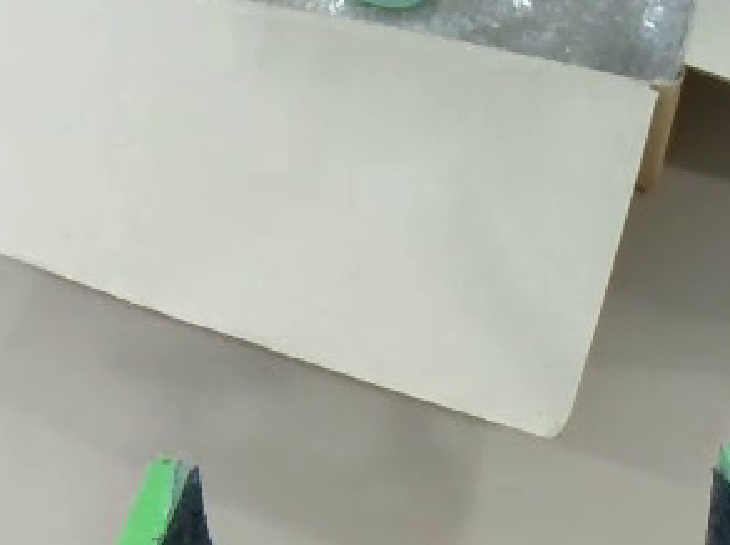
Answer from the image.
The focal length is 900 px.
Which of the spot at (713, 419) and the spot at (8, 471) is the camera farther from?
the spot at (8, 471)
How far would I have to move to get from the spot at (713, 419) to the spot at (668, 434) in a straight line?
2 centimeters
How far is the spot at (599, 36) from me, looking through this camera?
41 centimeters
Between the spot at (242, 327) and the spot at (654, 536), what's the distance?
19 centimeters
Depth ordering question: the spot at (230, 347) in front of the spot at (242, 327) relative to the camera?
no
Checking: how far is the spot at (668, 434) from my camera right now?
36 centimeters
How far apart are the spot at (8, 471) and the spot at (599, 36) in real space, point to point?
36 centimeters
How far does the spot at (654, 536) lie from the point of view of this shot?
35 centimeters
